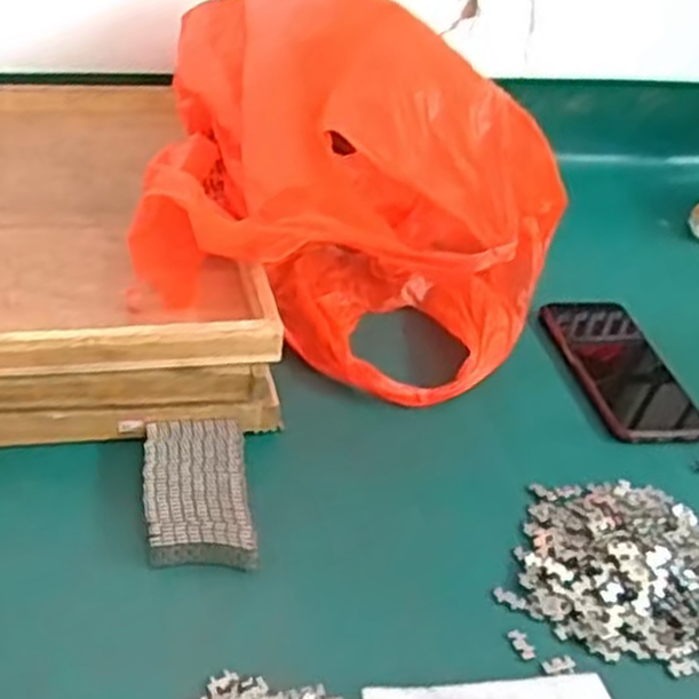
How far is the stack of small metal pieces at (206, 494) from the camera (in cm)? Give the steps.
Edges: (199, 420), (199, 564)
Physical size ≈ 9.2 cm
Apparent size = 564 - 420 = 144 px
Focal length ≈ 890 px
Distance = focal length * physical size / apparent size = 890 * 9.2 / 144 = 56.9 cm
